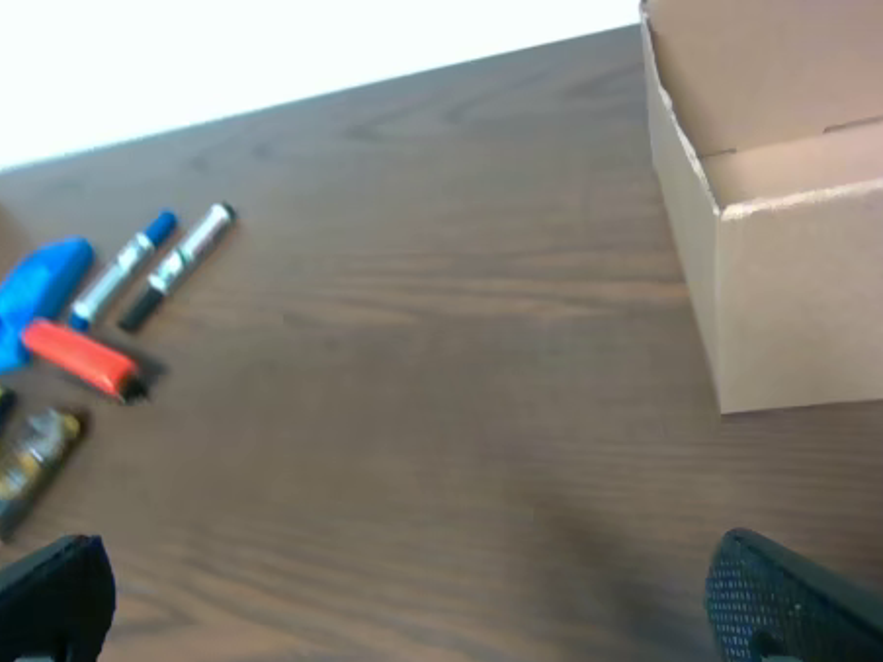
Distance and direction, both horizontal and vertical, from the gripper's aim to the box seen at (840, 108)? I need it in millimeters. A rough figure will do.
right by 232 mm, then up by 49 mm
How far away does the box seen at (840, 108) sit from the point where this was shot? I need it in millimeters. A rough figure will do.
335 mm
